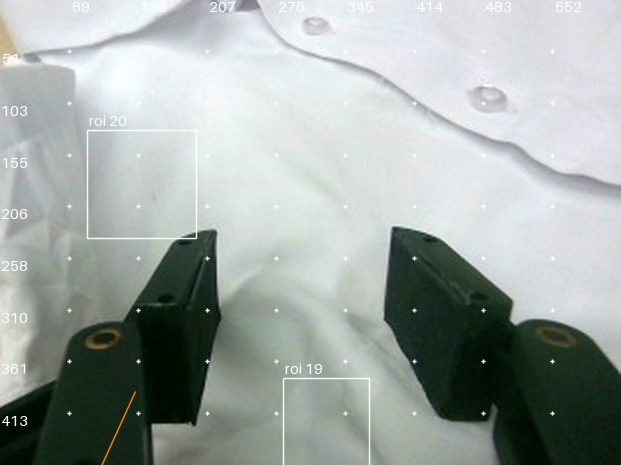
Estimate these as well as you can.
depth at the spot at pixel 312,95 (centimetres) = 14.3
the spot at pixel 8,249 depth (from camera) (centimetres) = 7.1
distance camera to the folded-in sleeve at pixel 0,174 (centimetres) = 7.3
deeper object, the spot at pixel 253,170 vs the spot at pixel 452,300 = spot at pixel 253,170
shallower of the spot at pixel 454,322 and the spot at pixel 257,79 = spot at pixel 454,322
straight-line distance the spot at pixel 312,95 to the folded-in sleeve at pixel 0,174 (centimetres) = 9.7
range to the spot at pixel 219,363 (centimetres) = 9.2
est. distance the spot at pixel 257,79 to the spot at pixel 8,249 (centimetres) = 10.5
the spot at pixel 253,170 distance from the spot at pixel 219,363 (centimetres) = 5.6
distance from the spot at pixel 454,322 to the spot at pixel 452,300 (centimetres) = 0.4
